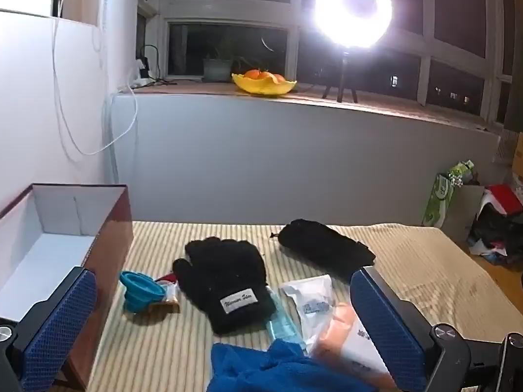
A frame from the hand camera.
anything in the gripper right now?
No, it's empty.
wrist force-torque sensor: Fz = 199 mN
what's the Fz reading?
199 mN
Say the depth of the blue collapsible cup at <139, 291>. (in inches) Return JSON.
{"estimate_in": 12.9}
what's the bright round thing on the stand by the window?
It's a ring light on a tripod, switched on.
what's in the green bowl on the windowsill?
The bowl is yellow; it holds orange fruit.
